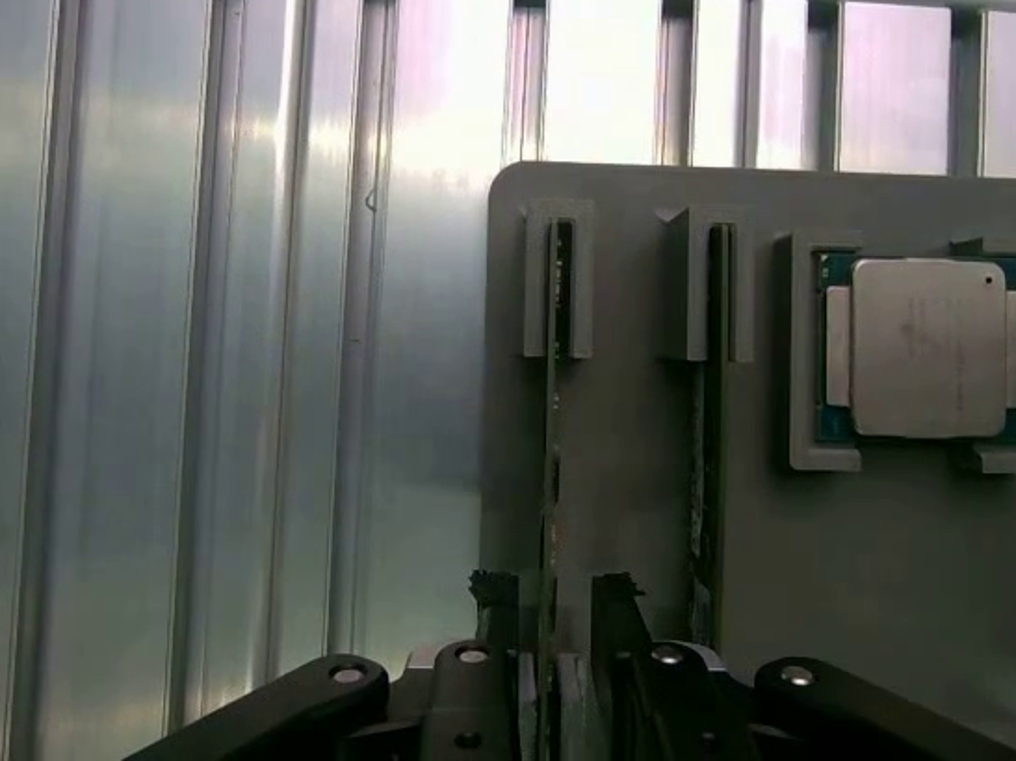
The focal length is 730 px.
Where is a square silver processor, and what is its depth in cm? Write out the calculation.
Pixel: (927, 316)
Edge pixels: (929, 260), (929, 438)
Size in pixels = 438 − 260 = 178 px
Real size ≈ 4.2 cm
Depth = focal length × real size / size in pixels = 730 × 4.2 / 178 = 17.2 cm
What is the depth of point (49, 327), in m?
0.19
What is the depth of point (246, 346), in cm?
18.9
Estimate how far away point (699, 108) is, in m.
0.20
